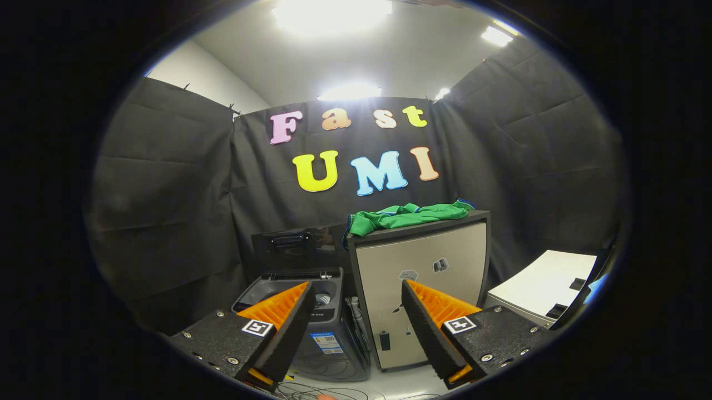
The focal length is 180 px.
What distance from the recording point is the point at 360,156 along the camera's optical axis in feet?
4.220

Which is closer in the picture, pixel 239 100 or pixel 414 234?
pixel 414 234

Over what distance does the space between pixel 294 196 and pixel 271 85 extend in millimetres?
2169

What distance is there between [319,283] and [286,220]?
66.8cm

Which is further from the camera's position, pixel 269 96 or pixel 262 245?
pixel 269 96

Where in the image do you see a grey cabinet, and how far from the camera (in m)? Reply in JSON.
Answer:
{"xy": [460, 278], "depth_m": 0.415}

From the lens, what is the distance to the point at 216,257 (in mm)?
773

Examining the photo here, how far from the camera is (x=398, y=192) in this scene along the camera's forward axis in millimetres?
1259

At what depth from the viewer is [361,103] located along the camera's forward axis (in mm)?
1337

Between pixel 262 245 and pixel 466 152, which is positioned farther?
pixel 466 152

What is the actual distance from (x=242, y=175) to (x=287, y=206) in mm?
426

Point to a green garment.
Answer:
(409,215)

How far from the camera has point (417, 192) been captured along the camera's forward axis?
4.137 feet

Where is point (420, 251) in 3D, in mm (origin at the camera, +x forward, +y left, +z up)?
(414, -149, -124)

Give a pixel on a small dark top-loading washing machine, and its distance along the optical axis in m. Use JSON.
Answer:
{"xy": [315, 323], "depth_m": 0.356}

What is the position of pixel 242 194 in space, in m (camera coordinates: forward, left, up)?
(1.045, 0.792, 0.099)

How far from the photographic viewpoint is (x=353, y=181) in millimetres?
1271

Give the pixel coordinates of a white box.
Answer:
(548, 291)

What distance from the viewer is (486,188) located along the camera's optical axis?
0.993m

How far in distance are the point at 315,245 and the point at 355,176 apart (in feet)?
2.442

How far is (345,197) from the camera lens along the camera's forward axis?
4.107 feet
